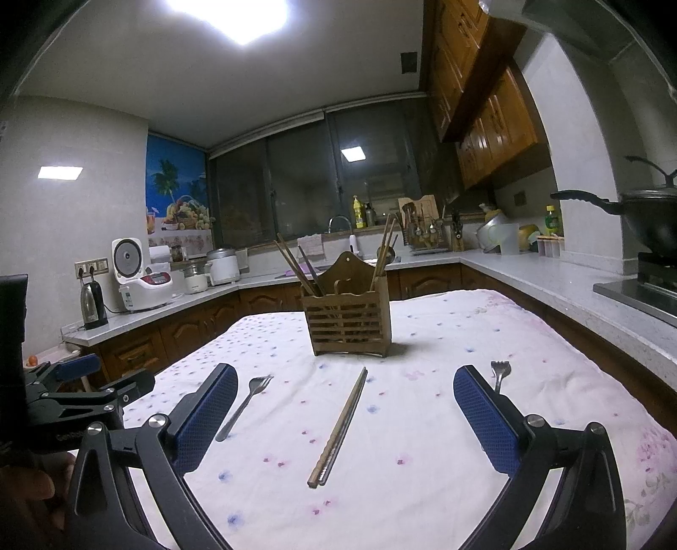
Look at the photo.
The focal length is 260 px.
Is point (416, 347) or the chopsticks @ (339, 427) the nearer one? chopsticks @ (339, 427)
